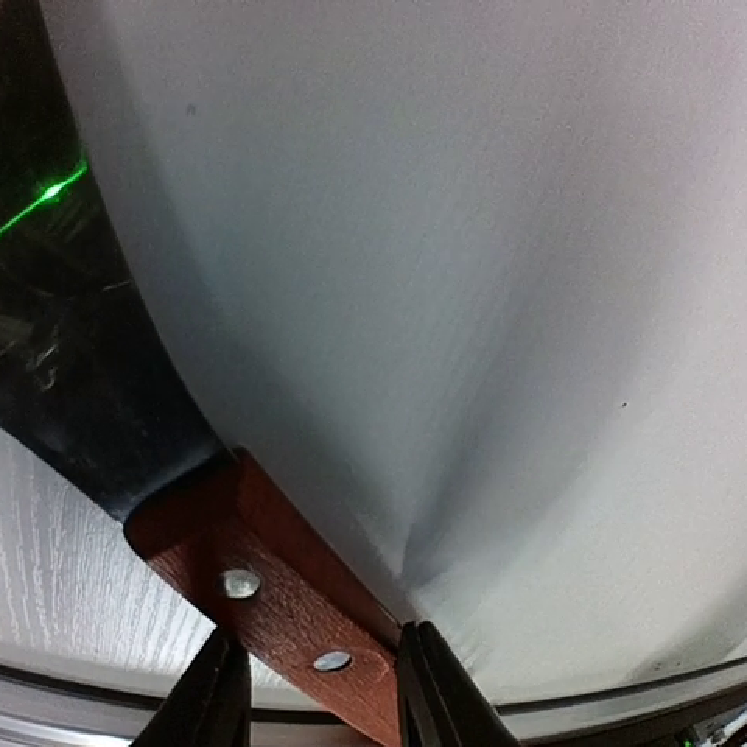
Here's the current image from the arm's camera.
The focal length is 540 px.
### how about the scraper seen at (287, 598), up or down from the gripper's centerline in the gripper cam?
up

